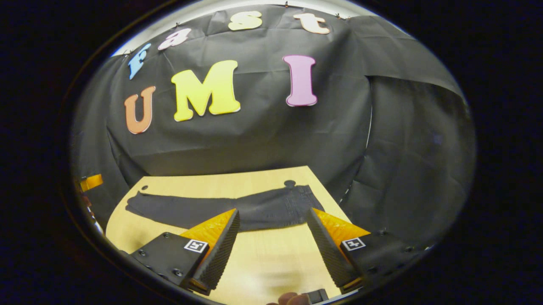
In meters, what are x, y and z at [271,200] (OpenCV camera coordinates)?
(-0.001, 0.193, 0.496)

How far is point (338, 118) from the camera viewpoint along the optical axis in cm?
68.0

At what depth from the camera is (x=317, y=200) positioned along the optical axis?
1.602 feet

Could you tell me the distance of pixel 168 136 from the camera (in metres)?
0.58

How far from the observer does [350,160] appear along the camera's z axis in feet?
2.56

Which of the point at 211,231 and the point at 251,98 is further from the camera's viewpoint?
the point at 251,98

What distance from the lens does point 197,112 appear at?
0.57 metres

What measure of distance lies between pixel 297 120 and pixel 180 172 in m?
0.73

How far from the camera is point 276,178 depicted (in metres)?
0.68

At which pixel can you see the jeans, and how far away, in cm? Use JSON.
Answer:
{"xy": [220, 208], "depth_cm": 46.3}

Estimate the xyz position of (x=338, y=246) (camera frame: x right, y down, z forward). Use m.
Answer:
(0.046, 0.071, 0.066)

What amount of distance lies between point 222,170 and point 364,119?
90.7 centimetres

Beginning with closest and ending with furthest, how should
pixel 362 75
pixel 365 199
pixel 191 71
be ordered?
pixel 191 71, pixel 362 75, pixel 365 199

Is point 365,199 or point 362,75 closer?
point 362,75

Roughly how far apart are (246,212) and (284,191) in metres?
0.18

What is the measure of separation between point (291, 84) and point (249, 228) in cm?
70.4

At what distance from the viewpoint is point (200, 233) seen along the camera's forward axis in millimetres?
85

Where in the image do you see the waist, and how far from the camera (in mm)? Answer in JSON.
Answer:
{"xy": [303, 196], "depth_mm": 510}

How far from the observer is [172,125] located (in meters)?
0.56
